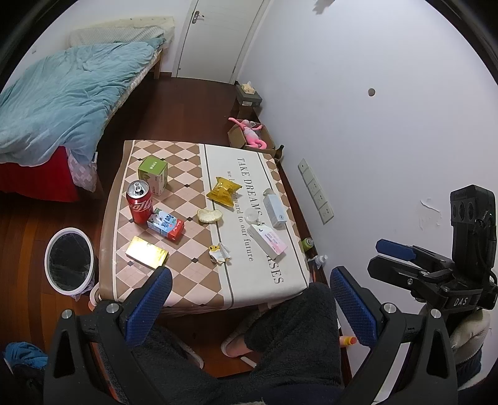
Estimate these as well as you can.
Q1. Using clock directions with 12 straight ahead, is the green box near column 153, row 171 nearer 9 o'clock or 3 o'clock for someone behind the camera facing the same way?
(a) 3 o'clock (b) 9 o'clock
A1. b

Q2. Rotate this image 180 degrees: would the pink toy then appear lower than the gold packet near column 147, row 256?
(a) yes (b) no
A2. a

Q3. If the image is read out row by row starting from the top, is the gold packet near column 147, row 256 reached before the pink toy?
(a) yes (b) no
A3. b

